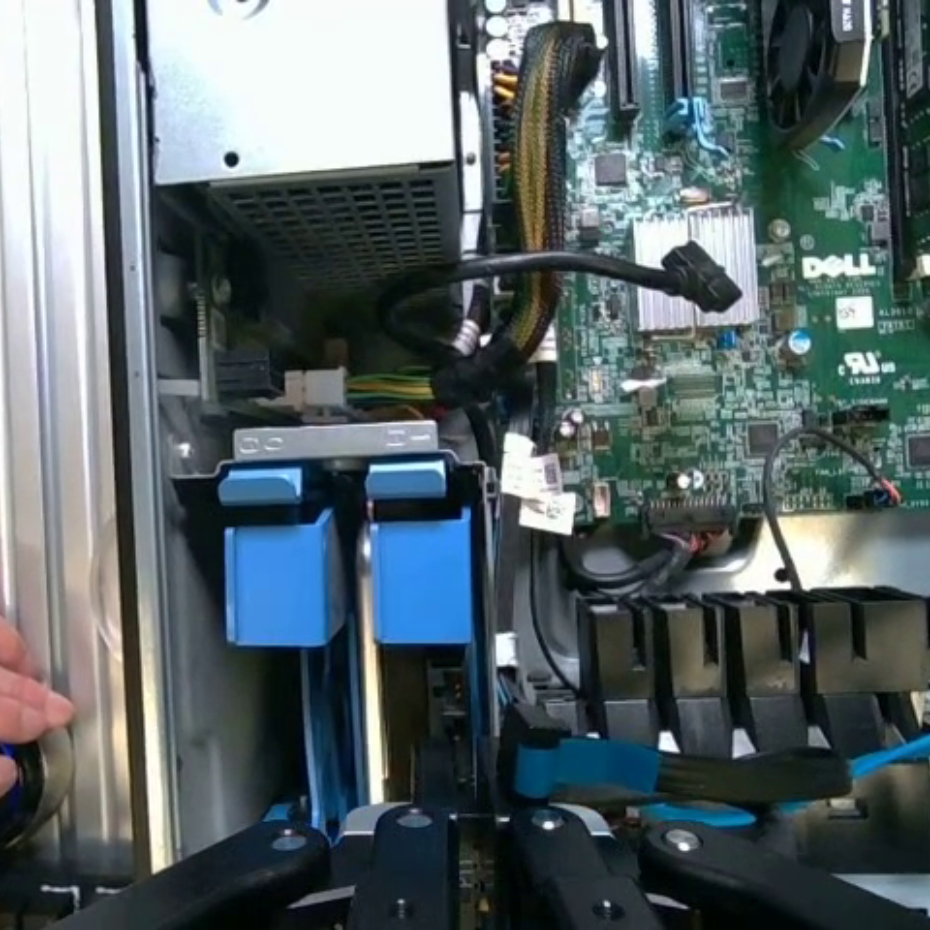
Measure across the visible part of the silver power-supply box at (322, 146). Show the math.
Real span ~ 6.3 cm
Opposite edges: (155, 146), (456, 146)
Span in pixels = 456 - 155 = 301 px
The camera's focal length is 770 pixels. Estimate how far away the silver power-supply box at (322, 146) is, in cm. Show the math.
Depth = focal length * real span / span in pixels = 770 * 6.3 / 301 = 16.1 cm
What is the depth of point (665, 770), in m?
0.130
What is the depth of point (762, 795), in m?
0.143
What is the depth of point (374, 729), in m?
0.171
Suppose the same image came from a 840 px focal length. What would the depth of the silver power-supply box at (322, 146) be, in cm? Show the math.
Depth = focal length * real span / span in pixels = 840 * 6.3 / 301 = 17.6 cm
